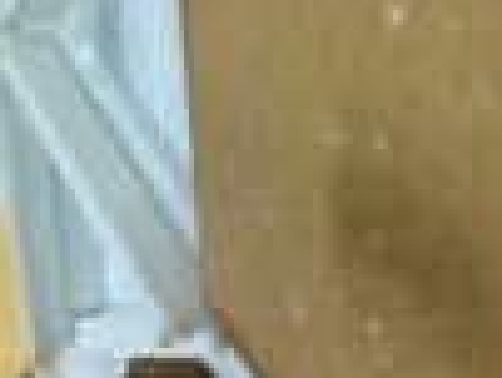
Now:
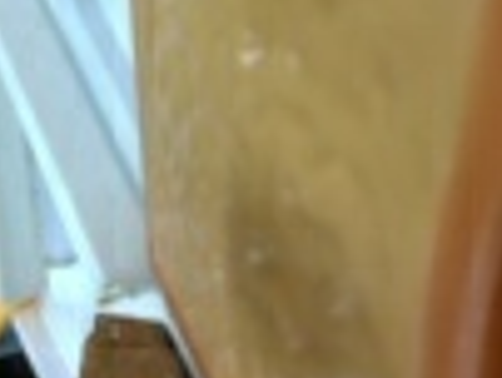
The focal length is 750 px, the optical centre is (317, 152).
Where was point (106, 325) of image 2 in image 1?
[141, 369]
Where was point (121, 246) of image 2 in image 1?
[178, 295]
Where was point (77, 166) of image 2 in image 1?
[130, 228]
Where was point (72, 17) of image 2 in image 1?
[106, 93]
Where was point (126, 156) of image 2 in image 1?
[171, 215]
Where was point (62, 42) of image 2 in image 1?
[100, 116]
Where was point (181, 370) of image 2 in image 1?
out of view
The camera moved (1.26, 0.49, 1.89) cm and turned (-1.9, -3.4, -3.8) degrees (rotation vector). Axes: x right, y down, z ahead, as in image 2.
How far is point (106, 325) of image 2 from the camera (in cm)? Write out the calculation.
In image 1: (141, 369)
Lens distortion: small
With the camera's turn undone = (141, 369) rotated by (1.9, 3.4, 3.8) degrees = (176, 329)
Disparity in x = 176 − 106 = 70 px
Pixels from centre = 176 − 317 = -141 px
Depth = (focal length × move right − pixels from centre × move ahead) ÷ disparity = (750 × 1.26 − (-141) × 1.89) ÷ 70 = (945 − (-266.49)) ÷ 70 = 1211.49 ÷ 70 = 17.3 cm
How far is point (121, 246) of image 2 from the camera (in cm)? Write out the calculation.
In image 1: (178, 295)
Lens distortion: small
With the camera's turn undone = (178, 295) rotated by (1.9, 3.4, 3.8) degrees = (216, 260)
Disparity in x = 216 − 121 = 95 px
Pixels from centre = 216 − 317 = -101 px
Depth = (focal length × move right − pixels from centre × move ahead) ÷ disparity = (750 × 1.26 − (-101) × 1.89) ÷ 95 = (945 − (-190.89)) ÷ 95 = 1135.89 ÷ 95 = 12.0 cm
